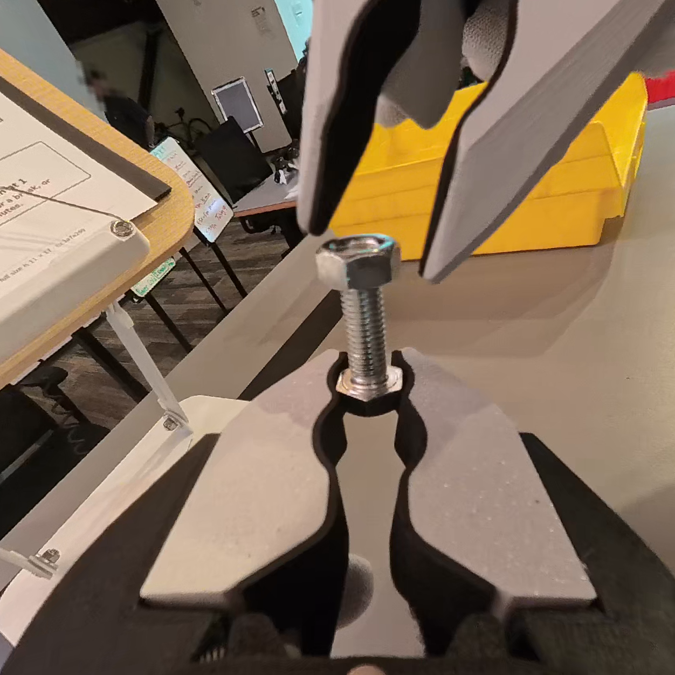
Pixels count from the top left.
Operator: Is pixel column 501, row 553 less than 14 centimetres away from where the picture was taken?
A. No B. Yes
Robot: B.
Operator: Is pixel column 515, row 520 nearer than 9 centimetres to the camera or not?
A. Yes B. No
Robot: A.
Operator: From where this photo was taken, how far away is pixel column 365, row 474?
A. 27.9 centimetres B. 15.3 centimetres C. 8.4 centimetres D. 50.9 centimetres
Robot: A.
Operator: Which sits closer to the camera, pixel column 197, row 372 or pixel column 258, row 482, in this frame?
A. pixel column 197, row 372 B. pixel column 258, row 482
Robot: B.
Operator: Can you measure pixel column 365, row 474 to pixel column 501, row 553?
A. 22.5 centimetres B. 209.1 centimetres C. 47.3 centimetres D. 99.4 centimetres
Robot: A.
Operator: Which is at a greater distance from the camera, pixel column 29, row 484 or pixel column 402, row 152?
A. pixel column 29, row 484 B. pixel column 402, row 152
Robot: A.
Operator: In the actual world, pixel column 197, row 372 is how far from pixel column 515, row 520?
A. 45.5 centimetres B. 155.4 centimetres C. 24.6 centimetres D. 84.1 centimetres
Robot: A.
